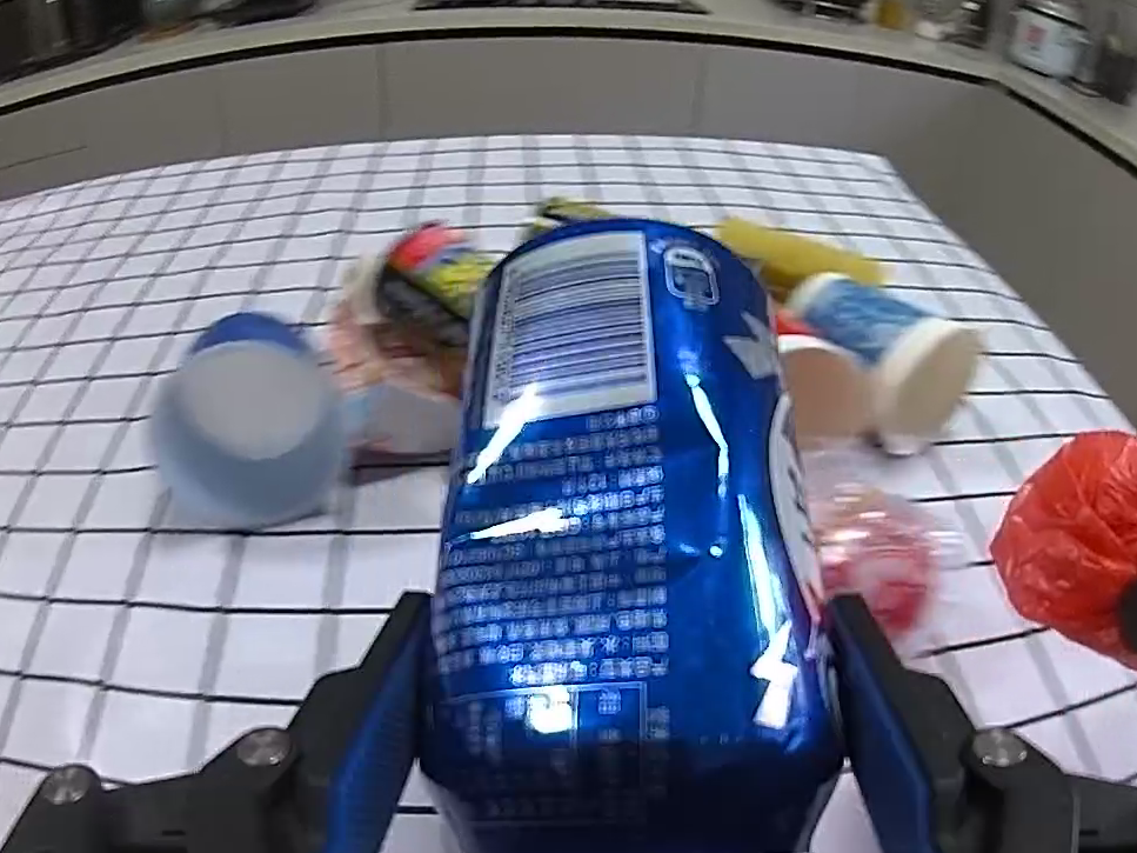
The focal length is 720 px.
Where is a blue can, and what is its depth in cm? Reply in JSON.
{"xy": [630, 710], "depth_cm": 7.9}
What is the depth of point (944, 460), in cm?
33.0
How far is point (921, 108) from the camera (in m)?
1.667
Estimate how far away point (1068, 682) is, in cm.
23.5
